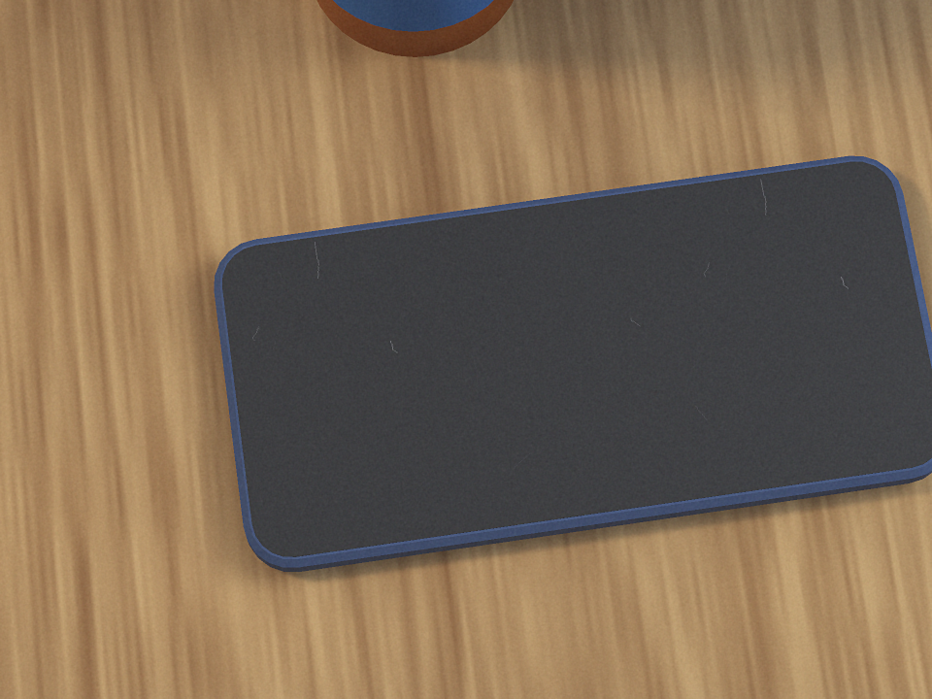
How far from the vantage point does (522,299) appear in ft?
1.801

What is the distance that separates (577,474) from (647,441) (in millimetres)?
17

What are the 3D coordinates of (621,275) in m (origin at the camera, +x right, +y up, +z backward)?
(0.034, 0.016, -0.550)

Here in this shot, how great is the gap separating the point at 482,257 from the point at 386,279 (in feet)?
0.070

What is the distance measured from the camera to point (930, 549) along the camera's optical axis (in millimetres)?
542

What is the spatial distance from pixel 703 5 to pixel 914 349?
0.096 metres

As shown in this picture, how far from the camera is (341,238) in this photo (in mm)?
553

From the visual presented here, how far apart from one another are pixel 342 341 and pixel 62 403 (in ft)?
0.208

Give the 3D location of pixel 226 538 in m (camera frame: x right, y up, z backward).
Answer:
(-0.052, -0.041, -0.543)

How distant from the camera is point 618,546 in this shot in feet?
1.779

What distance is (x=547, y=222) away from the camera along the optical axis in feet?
1.817

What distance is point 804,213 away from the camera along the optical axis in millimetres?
554

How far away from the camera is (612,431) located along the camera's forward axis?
0.541 m

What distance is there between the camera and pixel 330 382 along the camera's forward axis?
0.544 metres
